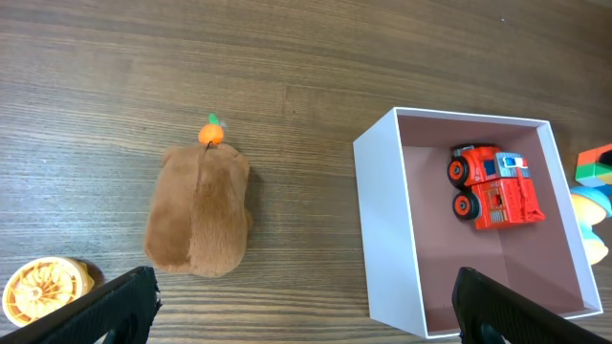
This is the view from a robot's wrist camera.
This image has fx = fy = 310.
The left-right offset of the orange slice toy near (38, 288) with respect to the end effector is 19.8 centimeters to the left.
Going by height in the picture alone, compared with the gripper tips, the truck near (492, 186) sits higher.
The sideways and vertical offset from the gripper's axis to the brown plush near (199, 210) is 7.3 centimeters to the left and 4.5 centimeters down.
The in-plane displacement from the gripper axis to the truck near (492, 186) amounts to 19.9 centimeters to the right and 8.6 centimeters down.
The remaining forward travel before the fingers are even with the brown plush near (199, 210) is 10.9 centimeters.
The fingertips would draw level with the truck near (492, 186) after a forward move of 21.9 centimeters.
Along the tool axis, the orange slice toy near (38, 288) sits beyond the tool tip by 9.5 centimeters.
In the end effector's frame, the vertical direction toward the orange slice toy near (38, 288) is down.
